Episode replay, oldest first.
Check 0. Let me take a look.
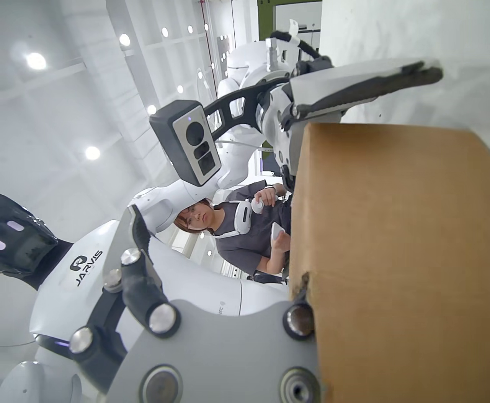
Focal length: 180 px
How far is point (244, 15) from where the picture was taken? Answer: 5.08 metres.
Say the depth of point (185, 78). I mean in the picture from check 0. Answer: 5.80 metres.
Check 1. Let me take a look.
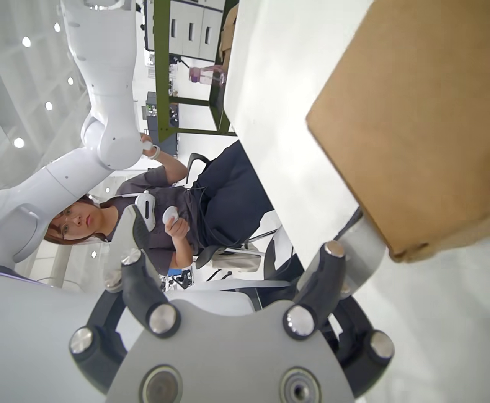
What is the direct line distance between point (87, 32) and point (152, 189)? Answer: 0.63 metres.
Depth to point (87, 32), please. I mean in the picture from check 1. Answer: 0.23 metres.
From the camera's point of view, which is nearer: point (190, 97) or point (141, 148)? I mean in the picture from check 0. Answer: Point (141, 148).
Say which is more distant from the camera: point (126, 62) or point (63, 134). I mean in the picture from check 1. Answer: Point (63, 134).
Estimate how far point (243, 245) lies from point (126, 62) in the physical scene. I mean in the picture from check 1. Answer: 0.85 metres.
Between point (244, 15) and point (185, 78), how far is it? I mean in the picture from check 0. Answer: 2.58 metres.
